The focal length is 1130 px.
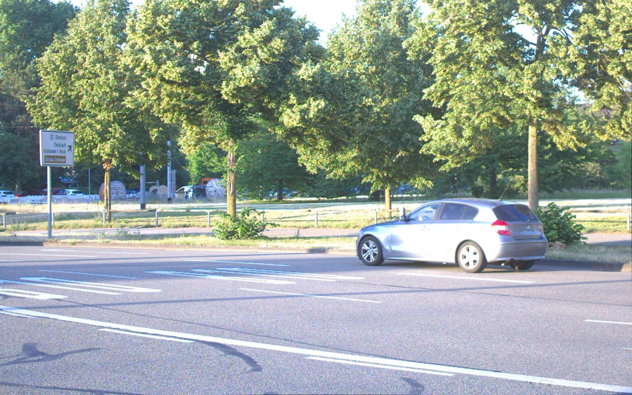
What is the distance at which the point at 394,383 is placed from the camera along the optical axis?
29.7 feet

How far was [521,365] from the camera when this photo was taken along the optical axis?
10.0 meters

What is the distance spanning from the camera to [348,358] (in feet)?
33.9

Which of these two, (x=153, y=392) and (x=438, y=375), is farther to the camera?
(x=438, y=375)

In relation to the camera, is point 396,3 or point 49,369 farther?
point 396,3

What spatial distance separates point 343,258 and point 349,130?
800 centimetres

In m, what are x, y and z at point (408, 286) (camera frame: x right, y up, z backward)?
(1.53, -1.50, -18.28)

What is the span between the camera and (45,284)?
18185 mm

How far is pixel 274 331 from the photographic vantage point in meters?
12.2

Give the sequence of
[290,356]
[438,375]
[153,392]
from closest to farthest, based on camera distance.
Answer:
1. [153,392]
2. [438,375]
3. [290,356]

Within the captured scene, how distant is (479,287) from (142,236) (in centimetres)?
2055

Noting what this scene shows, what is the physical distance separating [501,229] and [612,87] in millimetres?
7050

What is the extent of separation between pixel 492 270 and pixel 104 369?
12.5 m

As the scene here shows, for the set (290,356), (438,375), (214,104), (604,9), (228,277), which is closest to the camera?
(438,375)

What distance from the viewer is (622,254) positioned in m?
25.1

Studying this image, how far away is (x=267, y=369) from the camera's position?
9.65 m

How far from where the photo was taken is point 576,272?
21849mm

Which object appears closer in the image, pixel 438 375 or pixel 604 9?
pixel 438 375

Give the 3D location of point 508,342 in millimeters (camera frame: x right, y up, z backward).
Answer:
(1979, -1504, -11454)

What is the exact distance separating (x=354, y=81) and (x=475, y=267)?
11.5m

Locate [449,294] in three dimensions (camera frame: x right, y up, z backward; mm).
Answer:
(2030, -1503, -16862)

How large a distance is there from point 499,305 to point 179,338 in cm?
534

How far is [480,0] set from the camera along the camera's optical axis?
24480mm
